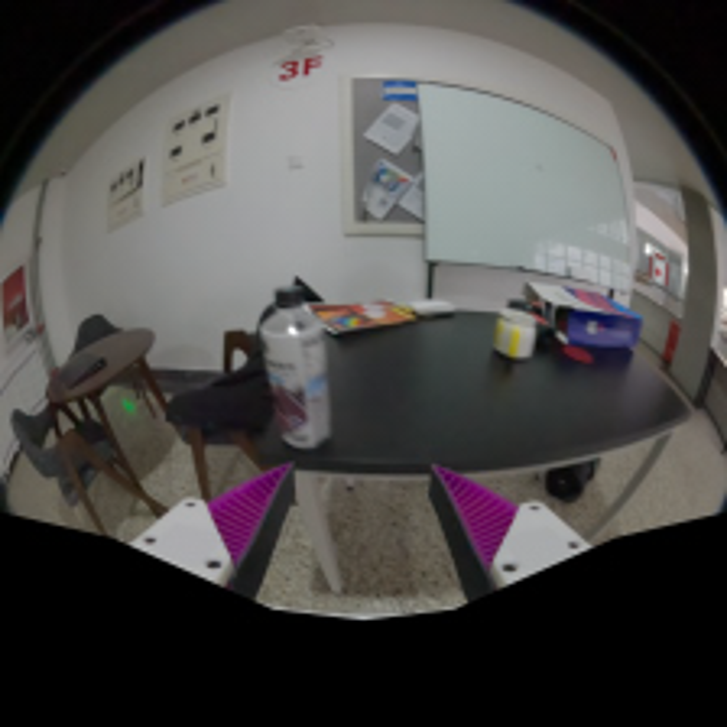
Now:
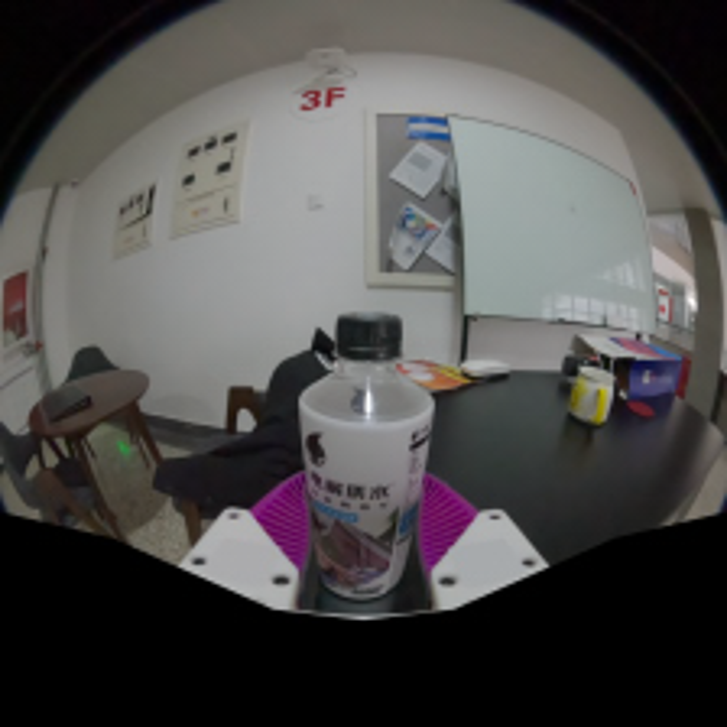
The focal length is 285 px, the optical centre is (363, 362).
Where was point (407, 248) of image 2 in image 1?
[381, 200]
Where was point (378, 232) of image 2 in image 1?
[353, 186]
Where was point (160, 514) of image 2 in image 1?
[168, 457]
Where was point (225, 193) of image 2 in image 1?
[211, 160]
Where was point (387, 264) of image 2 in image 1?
[363, 215]
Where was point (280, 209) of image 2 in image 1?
[263, 170]
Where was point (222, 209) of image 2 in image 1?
[209, 174]
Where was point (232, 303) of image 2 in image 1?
[222, 257]
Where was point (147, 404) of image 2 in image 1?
[153, 357]
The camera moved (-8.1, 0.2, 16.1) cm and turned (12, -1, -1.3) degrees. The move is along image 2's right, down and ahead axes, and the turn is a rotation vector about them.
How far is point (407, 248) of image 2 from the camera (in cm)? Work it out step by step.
Same point in image 1: (381, 200)
Lens distortion: too large to triangulate
Depth: about 129.0 cm
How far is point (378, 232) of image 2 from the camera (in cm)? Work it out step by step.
Same point in image 1: (353, 186)
Lens distortion: too large to triangulate
Depth: about 128.1 cm
